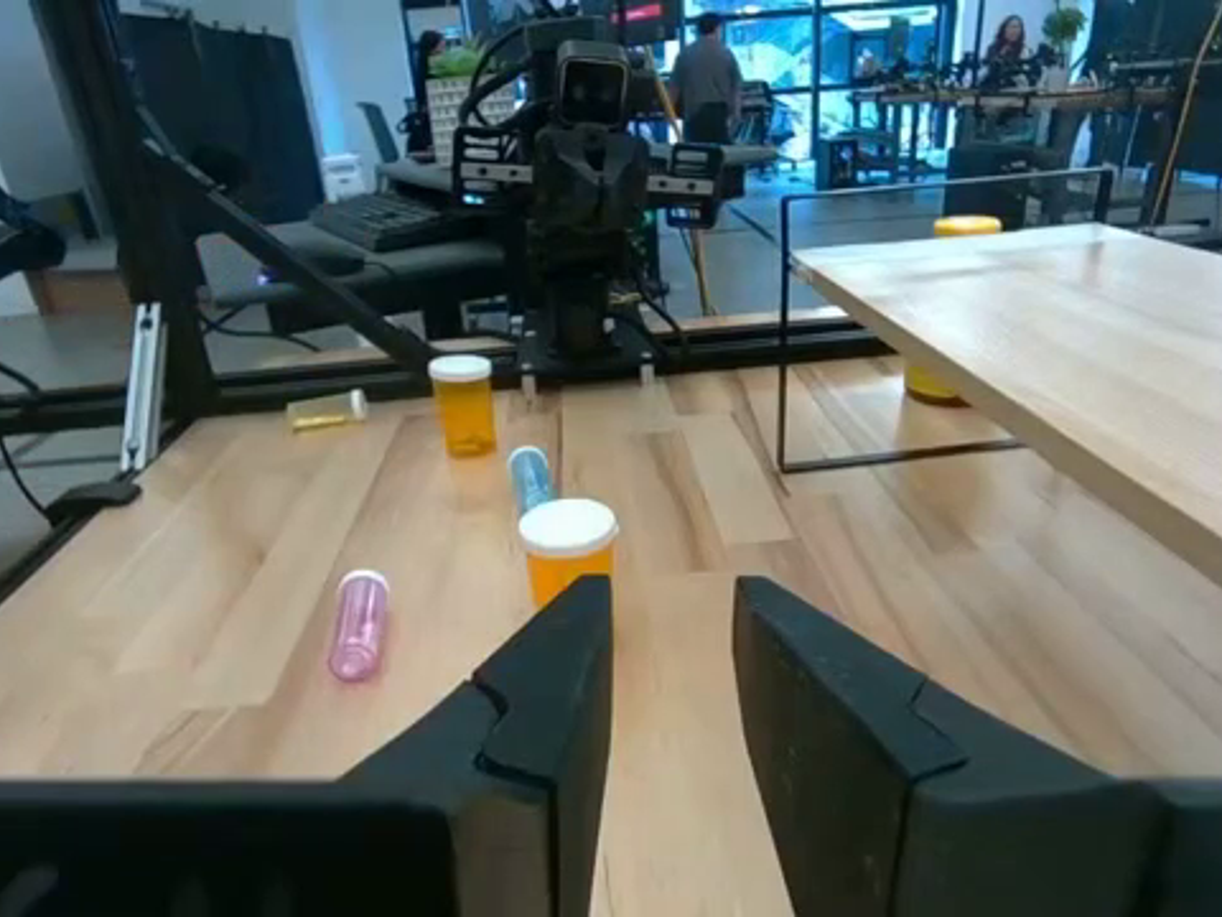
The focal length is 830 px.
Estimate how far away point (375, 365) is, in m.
0.779
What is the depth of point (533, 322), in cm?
82.2
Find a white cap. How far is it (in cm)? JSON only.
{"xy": [566, 531], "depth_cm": 37.3}
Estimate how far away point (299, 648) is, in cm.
42.0
